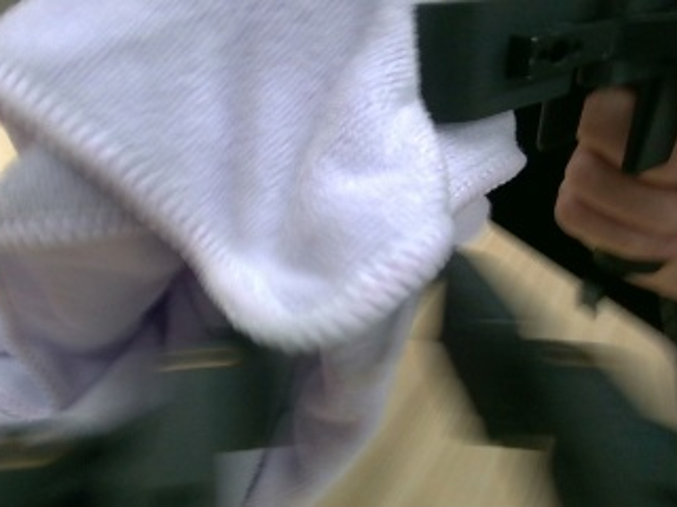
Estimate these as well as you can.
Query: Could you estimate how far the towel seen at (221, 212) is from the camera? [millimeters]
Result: around 83 millimeters
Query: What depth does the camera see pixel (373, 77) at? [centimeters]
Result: around 8.4 centimeters
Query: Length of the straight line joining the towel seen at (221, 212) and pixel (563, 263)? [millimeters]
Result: around 485 millimeters
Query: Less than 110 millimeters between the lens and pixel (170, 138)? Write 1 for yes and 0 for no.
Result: 1
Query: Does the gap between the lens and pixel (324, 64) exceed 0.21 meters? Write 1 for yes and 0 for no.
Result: 0
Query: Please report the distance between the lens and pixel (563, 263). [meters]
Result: around 0.493 meters
